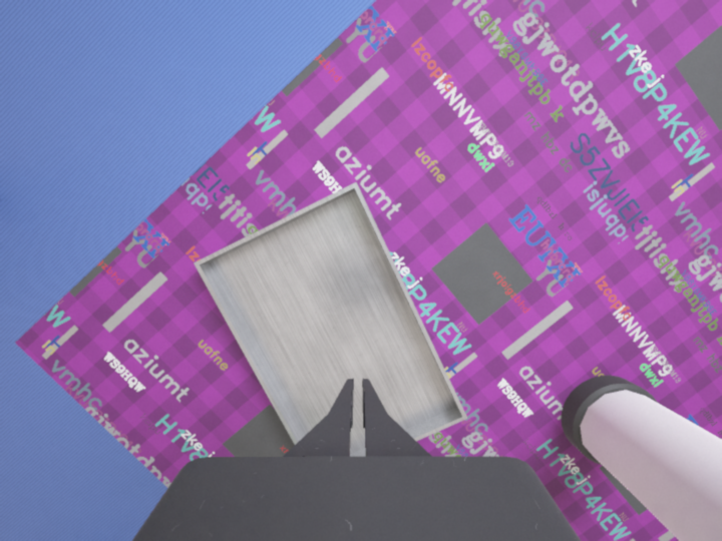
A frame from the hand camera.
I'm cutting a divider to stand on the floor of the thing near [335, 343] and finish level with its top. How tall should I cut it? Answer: 0.017 metres
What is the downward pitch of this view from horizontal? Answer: 83°
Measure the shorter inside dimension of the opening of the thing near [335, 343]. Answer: 0.160 metres
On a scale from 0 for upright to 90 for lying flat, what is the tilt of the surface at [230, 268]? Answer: 90°
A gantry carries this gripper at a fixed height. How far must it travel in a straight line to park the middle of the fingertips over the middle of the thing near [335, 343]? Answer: 0.032 metres
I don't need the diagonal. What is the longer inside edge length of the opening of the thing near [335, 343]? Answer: 0.245 metres
